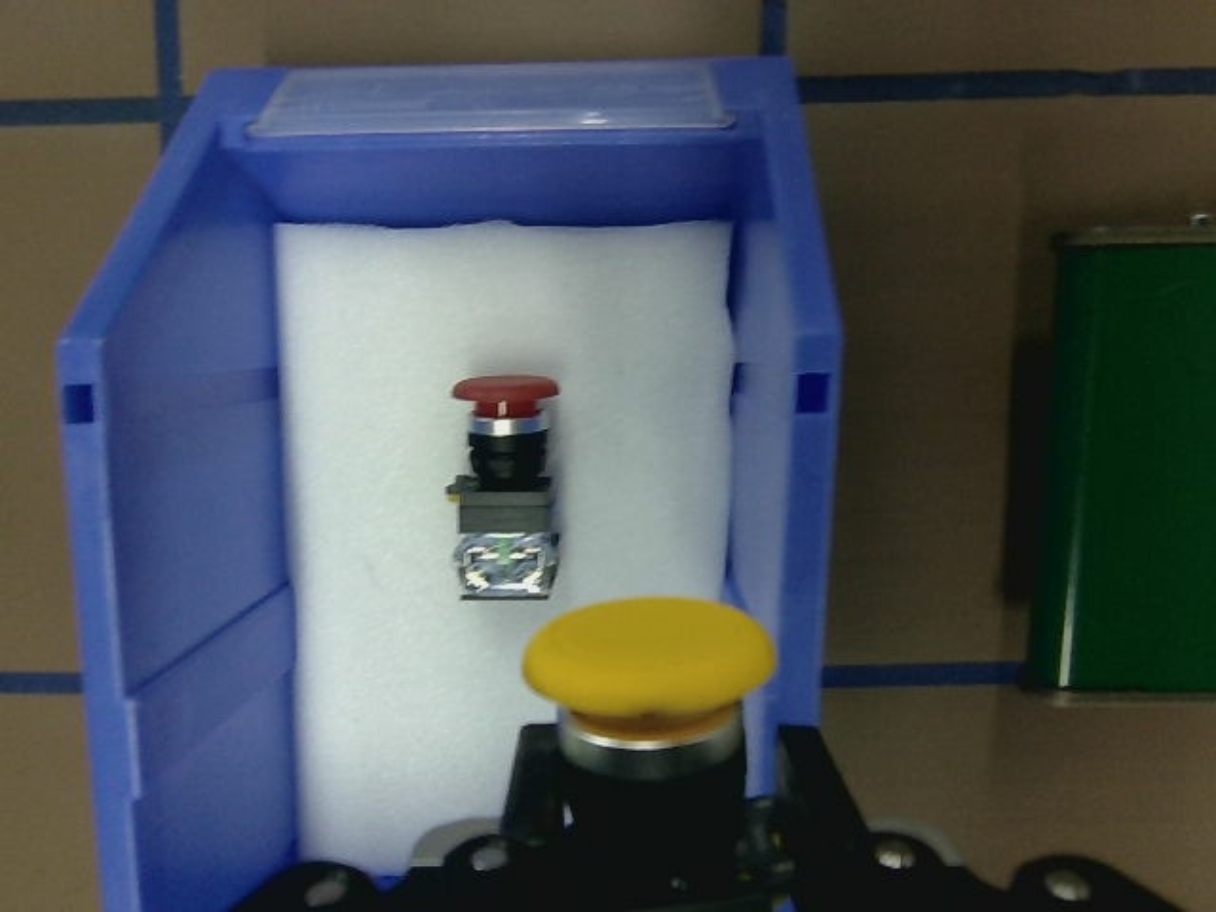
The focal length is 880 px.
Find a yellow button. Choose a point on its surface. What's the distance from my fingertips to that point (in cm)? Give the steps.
Where the fingertips would meet: at (681, 774), depth ≈ 16.0 cm
Yellow button: at (631, 656), depth ≈ 15.8 cm
Forward = object depth − fingertip depth = 15.8 − 16.0 = -0.2 cm
Right of the fingertips ≈ -0.9 cm
Down from the fingertips ≈ -2.2 cm
Distance = √(forward² + right² + down²) = √((-0.2)² + (-0.9)² + (-2.2)²) = 2.4 cm
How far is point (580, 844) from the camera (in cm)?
14.7
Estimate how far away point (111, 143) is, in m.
0.342
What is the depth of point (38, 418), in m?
0.357
